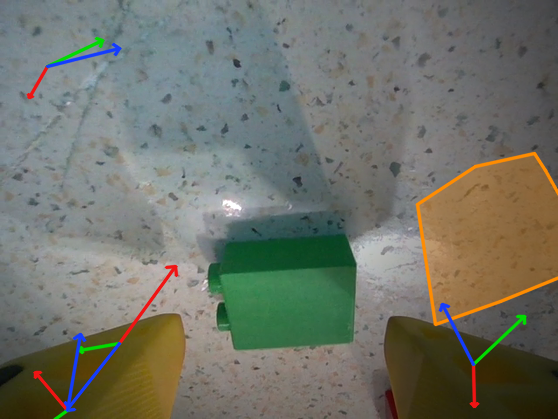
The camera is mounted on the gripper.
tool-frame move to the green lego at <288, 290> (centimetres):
right: 0.1; up: 0.7; forward: 0.9
